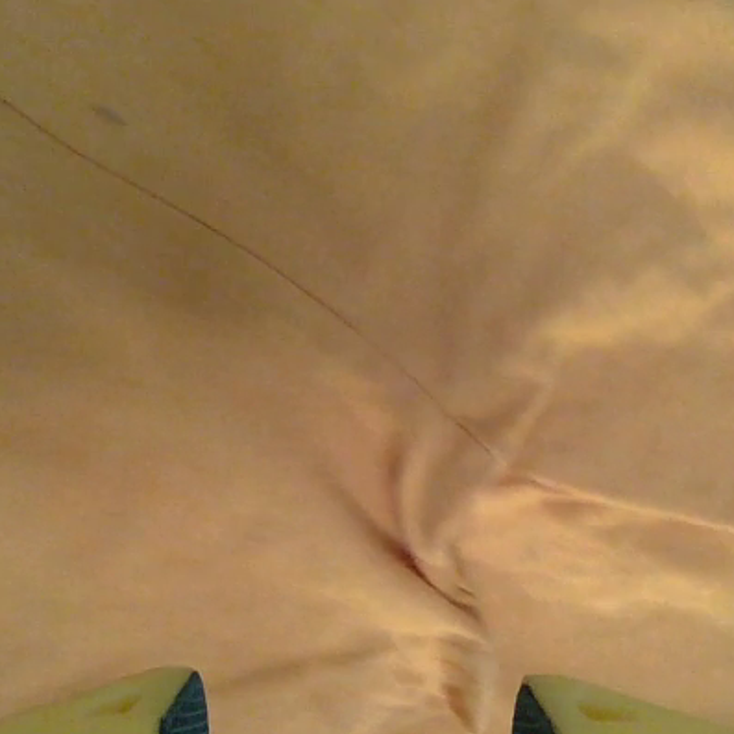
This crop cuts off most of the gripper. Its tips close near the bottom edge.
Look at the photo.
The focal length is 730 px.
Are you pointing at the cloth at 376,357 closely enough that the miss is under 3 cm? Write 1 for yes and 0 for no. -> 1
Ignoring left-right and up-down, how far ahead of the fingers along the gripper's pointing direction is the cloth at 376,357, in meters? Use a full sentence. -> For the fingertips to be even with the cloth at 376,357, the arm must advance 0.085 m.
